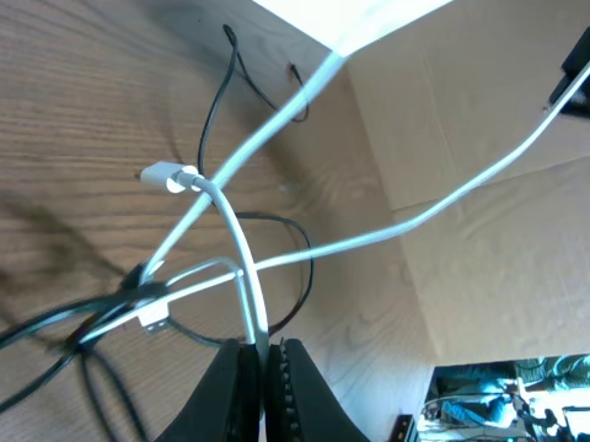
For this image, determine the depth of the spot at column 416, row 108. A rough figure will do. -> 96 centimetres.
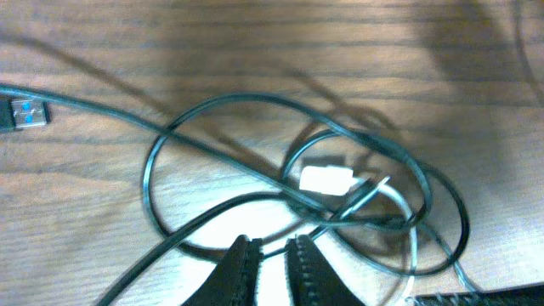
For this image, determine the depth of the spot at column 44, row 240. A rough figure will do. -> 14 centimetres.
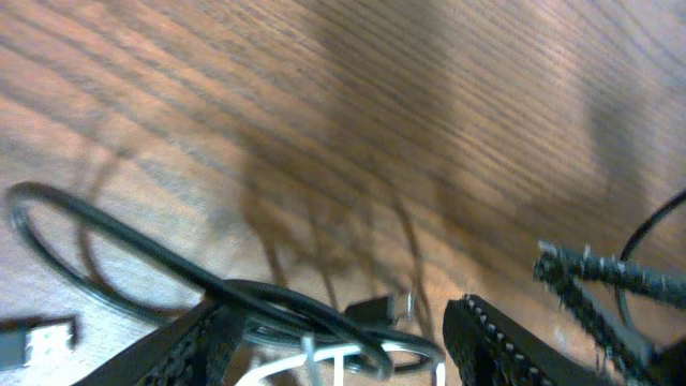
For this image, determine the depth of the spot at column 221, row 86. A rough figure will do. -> 15 centimetres.
